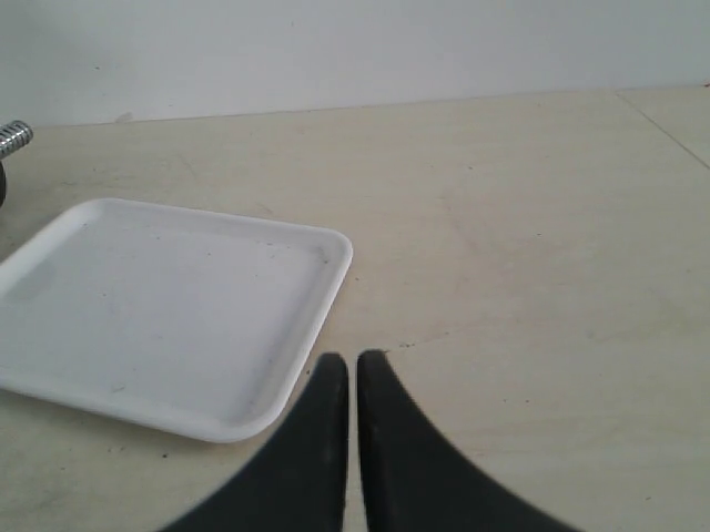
Does the tray at pixel (166, 311) lie farther from the camera than the point at (520, 418)? (Y/N)
Y.

Does the point at (214, 176) lie farther from the camera than the point at (429, 303)? (Y/N)
Y.

Does the point at (216, 343) lie farther from the camera than the point at (316, 195)? (Y/N)
N.

Does the point at (337, 440) lie farther from the camera than the point at (662, 280)? (Y/N)
N.

Distance of the tray at pixel (166, 311) relative to the point at (214, 176)? Tell me briefly.
approx 194 mm

